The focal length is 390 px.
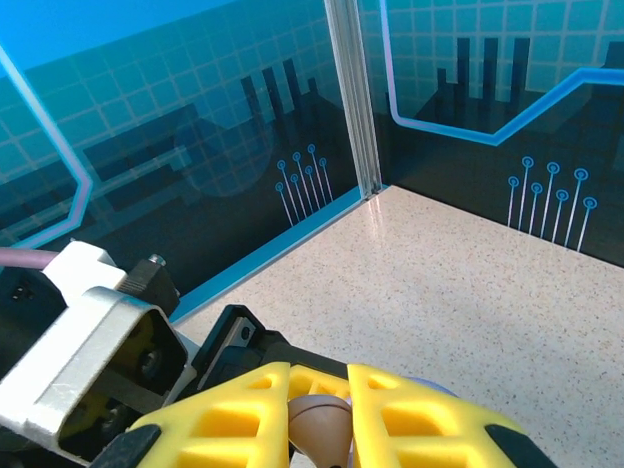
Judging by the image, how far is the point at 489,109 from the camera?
585 mm

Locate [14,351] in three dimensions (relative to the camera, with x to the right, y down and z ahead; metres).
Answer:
(-0.131, 0.052, 0.171)

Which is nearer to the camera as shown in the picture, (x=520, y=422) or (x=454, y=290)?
(x=520, y=422)

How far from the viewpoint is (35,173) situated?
52.0 centimetres

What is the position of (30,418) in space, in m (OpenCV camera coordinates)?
(-0.066, 0.043, 0.091)

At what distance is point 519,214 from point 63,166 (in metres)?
0.691

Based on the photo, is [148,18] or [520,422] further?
[148,18]

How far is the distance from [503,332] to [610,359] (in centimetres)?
11.3

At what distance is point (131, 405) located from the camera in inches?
4.41

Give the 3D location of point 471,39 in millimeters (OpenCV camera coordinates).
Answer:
(228, -278, 555)

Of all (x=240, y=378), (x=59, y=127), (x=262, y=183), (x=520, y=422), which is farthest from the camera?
(x=262, y=183)

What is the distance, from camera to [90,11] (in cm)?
49.6

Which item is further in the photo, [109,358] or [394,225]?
[394,225]

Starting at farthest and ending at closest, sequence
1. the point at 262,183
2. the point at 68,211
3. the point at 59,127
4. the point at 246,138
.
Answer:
the point at 262,183 → the point at 246,138 → the point at 68,211 → the point at 59,127

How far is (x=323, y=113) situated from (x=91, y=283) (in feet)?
2.264

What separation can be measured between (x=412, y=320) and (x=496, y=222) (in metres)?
0.262

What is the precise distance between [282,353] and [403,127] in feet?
2.197

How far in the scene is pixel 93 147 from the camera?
1.809 feet

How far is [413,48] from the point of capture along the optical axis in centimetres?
64.0

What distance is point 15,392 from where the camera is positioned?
9.4cm

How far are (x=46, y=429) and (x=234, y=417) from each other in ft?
0.171

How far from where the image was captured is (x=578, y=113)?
491 millimetres

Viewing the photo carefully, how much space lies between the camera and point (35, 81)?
487mm
